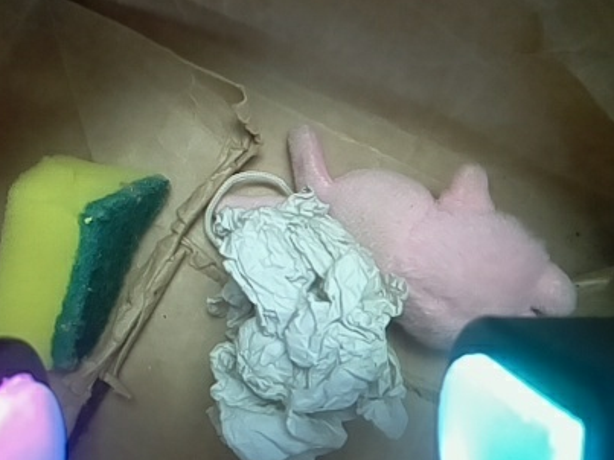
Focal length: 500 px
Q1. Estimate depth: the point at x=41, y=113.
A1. about 15.0 centimetres

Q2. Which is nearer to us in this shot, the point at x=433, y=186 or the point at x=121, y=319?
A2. the point at x=121, y=319

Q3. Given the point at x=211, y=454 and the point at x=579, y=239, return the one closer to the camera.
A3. the point at x=211, y=454

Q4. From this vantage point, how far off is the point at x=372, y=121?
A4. about 17.1 centimetres

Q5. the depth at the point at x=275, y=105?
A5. about 16.5 centimetres

